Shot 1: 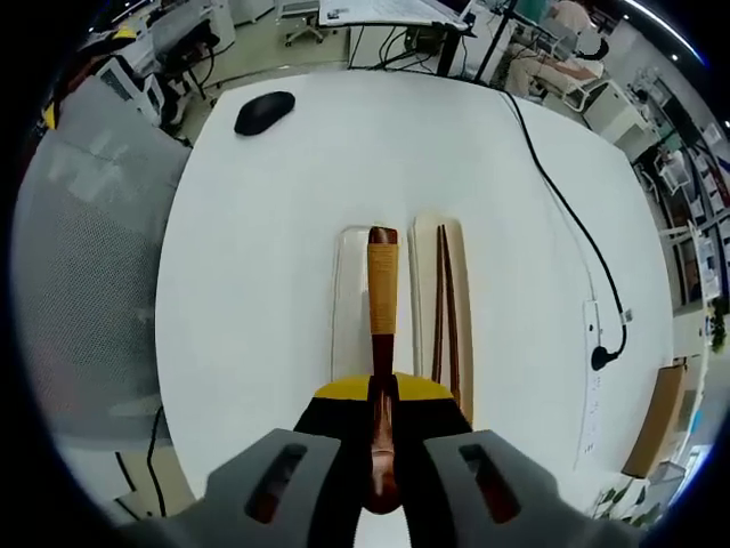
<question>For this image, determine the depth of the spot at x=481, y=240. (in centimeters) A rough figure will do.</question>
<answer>Close to 26 centimeters.</answer>
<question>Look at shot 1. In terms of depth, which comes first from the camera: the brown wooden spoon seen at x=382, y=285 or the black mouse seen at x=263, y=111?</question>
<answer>The brown wooden spoon is closer to the camera.</answer>
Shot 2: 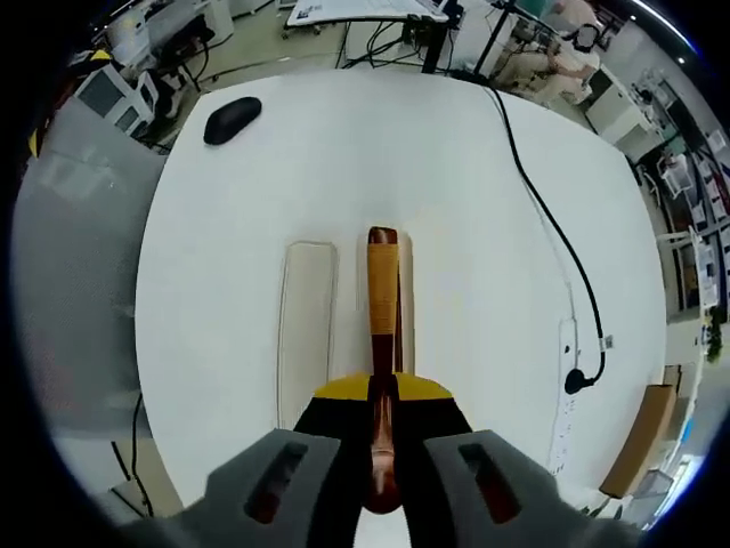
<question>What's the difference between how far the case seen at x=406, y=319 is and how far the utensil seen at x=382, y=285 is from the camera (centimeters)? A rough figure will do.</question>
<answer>Roughly 11 centimeters.</answer>
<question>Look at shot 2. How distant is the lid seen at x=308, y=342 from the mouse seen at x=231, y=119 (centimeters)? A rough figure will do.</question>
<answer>Somewhere around 32 centimeters.</answer>
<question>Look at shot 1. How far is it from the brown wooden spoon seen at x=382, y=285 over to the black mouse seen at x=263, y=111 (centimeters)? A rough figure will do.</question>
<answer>About 33 centimeters, straight-line.</answer>
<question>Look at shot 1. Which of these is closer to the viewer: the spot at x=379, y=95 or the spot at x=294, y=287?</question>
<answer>The spot at x=294, y=287 is nearer the lens.</answer>
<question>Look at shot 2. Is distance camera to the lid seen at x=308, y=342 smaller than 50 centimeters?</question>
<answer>yes</answer>
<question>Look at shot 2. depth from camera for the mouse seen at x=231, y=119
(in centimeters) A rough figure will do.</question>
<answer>Maybe 25 centimeters.</answer>
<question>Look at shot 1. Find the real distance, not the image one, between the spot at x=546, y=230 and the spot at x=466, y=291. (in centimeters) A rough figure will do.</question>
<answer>Roughly 18 centimeters in a straight line.</answer>
